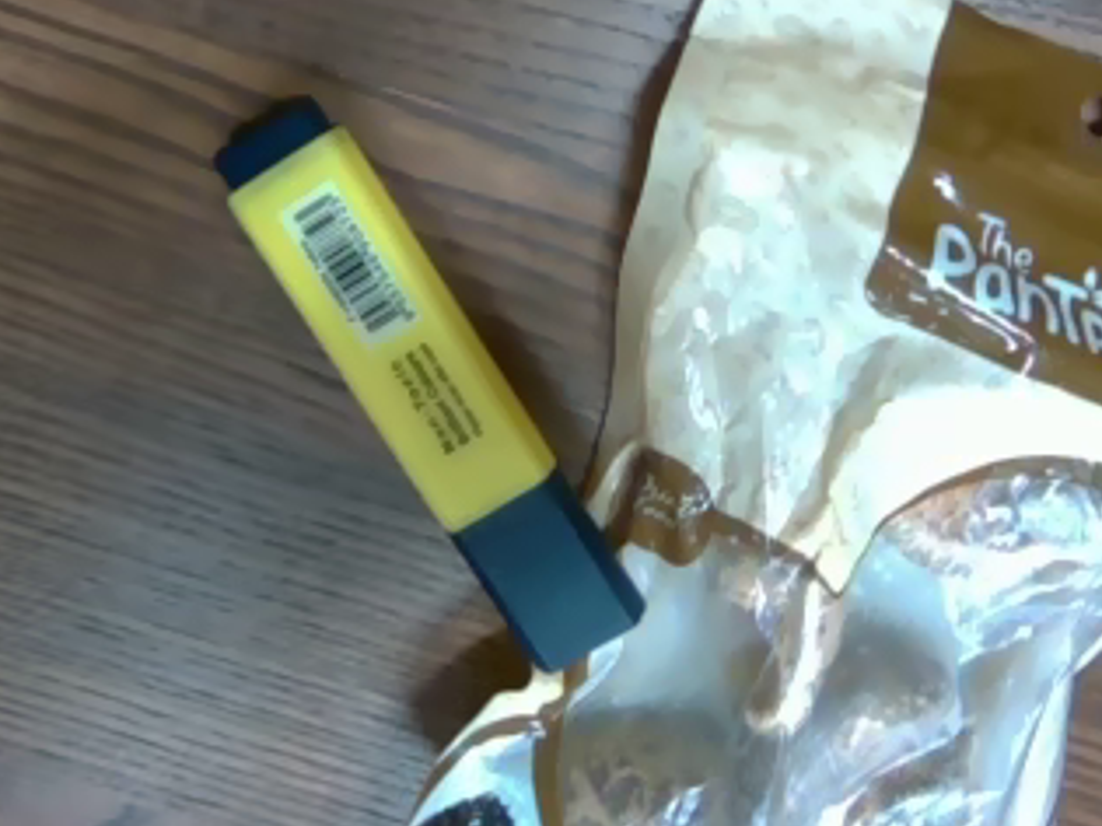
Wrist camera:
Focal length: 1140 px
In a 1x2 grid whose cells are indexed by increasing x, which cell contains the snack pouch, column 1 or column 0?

column 1

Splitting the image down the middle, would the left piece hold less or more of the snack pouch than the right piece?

less

